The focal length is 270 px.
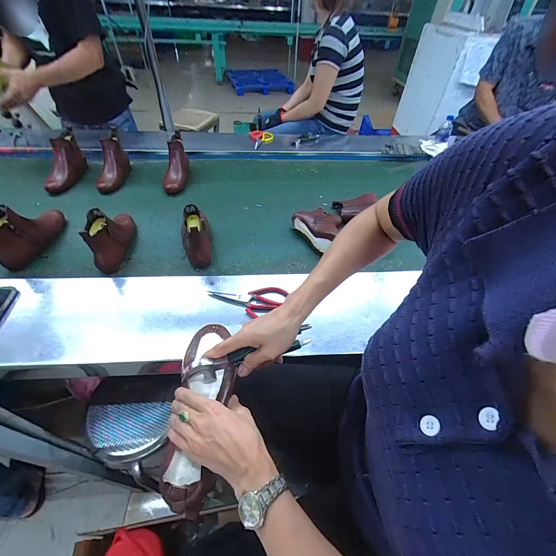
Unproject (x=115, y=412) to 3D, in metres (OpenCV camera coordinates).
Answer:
(-0.440, 0.365, 0.722)

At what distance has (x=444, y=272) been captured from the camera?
20.6cm

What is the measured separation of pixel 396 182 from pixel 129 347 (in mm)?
1072

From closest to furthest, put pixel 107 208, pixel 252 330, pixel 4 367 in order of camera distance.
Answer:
1. pixel 252 330
2. pixel 4 367
3. pixel 107 208

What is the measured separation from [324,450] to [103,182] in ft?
3.50

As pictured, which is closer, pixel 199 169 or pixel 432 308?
pixel 432 308

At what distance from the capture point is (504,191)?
0.569 ft

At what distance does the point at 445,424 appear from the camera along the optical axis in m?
0.17

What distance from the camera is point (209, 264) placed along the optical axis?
0.75 meters

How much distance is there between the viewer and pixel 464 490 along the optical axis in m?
0.16

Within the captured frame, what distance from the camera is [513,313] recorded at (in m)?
0.15

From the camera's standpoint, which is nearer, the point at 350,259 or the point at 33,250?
the point at 350,259

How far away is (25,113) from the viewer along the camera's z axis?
1318 millimetres

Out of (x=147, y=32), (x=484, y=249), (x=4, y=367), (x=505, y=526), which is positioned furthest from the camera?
(x=147, y=32)

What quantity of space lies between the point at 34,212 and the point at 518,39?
1.99m

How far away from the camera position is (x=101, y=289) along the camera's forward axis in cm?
65.7

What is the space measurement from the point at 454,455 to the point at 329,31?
53.45 inches

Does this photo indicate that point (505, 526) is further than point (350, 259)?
No

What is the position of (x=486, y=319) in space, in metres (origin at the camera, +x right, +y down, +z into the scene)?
(0.122, 0.024, 0.156)

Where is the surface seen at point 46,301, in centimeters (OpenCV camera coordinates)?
(-54.5, 5.5, 62.9)

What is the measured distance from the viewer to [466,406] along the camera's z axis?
0.552 ft

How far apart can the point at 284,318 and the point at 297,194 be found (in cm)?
75.7

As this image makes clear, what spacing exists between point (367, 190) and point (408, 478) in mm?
1057
